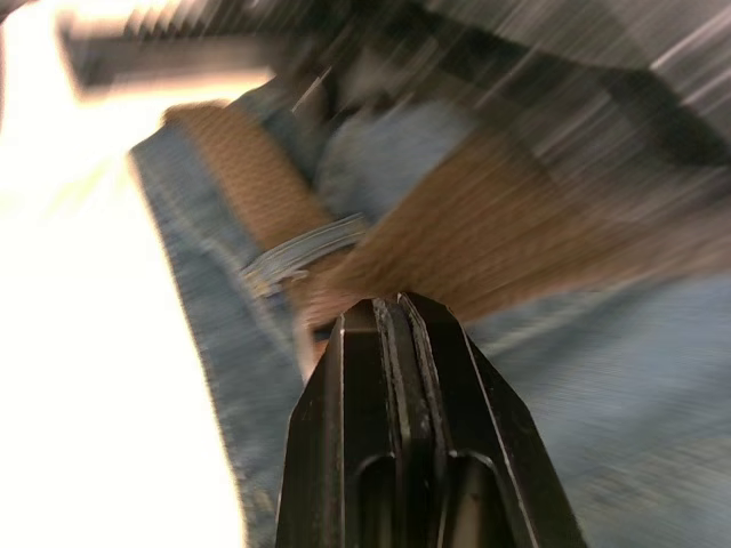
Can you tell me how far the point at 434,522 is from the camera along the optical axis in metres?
0.056

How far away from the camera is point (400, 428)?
2.33 inches

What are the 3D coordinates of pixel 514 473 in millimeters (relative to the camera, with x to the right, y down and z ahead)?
(19, 26, 57)

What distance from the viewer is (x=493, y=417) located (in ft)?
0.206

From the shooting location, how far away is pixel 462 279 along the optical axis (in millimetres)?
93

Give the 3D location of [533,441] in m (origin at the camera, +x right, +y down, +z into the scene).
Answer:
(0.023, 0.024, 0.061)

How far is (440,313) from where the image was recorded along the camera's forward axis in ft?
0.258

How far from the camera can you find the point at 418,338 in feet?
0.239

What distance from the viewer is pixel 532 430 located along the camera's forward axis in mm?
62

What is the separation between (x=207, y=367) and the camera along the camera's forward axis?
0.140m

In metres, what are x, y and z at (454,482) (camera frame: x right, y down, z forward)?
(0.011, 0.027, 0.057)

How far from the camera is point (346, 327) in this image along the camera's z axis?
73 mm
